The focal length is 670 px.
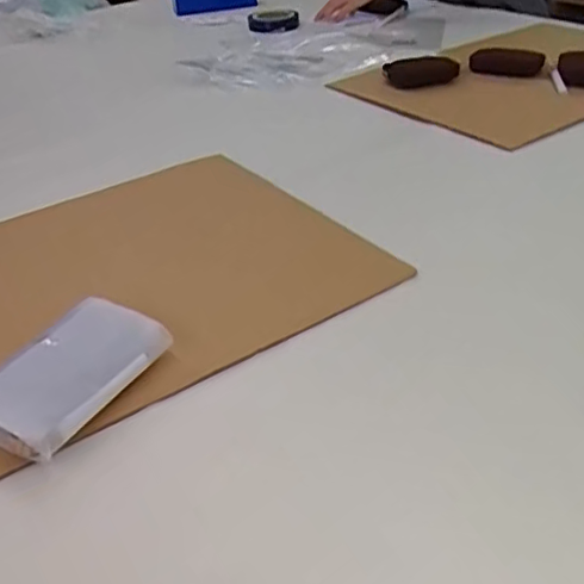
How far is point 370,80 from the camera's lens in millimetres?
1060

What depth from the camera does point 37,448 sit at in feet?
1.507

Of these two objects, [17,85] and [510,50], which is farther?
[17,85]

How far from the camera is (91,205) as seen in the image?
781 mm

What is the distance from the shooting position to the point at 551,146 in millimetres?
841

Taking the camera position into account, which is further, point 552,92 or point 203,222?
point 552,92

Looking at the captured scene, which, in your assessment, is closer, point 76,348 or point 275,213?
point 76,348

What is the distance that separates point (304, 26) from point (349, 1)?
10.4cm

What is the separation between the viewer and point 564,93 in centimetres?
94.7

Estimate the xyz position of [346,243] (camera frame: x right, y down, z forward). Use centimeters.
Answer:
(6.5, -5.7, 79.8)

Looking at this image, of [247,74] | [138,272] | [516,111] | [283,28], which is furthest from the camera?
[283,28]

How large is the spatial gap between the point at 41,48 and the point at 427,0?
80.7 centimetres

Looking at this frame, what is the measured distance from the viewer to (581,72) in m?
0.991

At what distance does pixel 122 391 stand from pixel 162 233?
30.4 centimetres

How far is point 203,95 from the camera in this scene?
1112mm

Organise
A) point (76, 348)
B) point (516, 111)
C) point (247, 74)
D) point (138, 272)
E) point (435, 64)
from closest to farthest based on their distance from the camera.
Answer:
point (76, 348)
point (138, 272)
point (516, 111)
point (435, 64)
point (247, 74)

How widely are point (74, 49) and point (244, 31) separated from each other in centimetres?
33.3

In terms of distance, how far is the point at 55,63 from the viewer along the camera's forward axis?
1.264 m

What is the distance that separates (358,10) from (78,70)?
1.914 feet

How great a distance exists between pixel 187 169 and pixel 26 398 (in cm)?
40.3

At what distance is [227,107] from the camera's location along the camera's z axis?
1.113m

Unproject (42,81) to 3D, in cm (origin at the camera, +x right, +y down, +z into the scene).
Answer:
(-44.0, -37.1, 118.1)

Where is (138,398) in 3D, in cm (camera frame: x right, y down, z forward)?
(-11.6, 8.1, 51.0)
